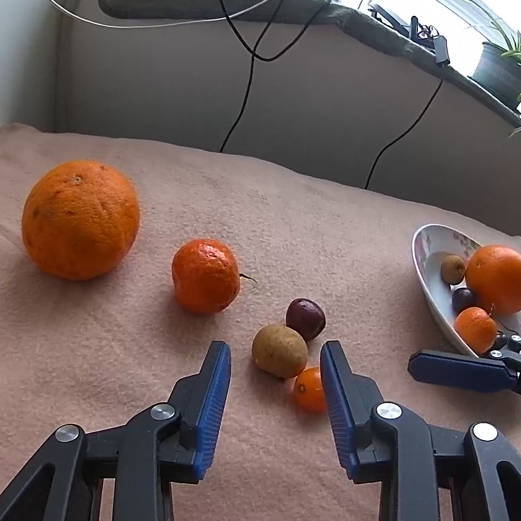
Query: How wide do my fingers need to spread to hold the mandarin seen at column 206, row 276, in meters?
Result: Maybe 0.036 m.
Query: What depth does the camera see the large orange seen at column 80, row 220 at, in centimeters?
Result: 13.8 cm, roughly.
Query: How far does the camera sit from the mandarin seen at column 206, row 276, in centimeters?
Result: Roughly 16.1 cm from the viewpoint.
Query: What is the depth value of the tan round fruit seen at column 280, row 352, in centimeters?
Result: Its depth is about 15.6 cm.
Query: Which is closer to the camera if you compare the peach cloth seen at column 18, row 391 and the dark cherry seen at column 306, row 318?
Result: The peach cloth is closer to the camera.
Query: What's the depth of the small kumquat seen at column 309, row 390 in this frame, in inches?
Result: The camera is 6.0 in from the small kumquat seen at column 309, row 390.
